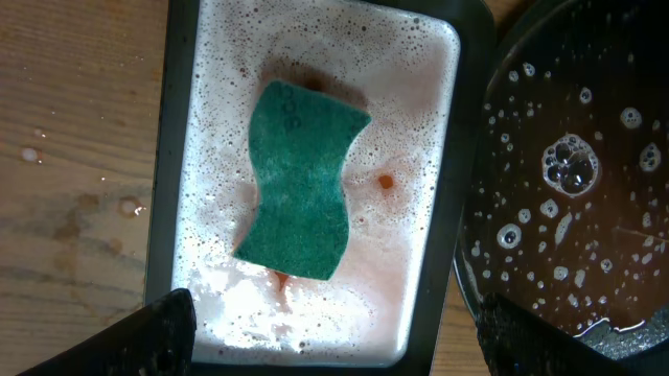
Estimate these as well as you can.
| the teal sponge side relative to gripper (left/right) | Left. |
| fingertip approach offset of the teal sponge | 123 mm. |
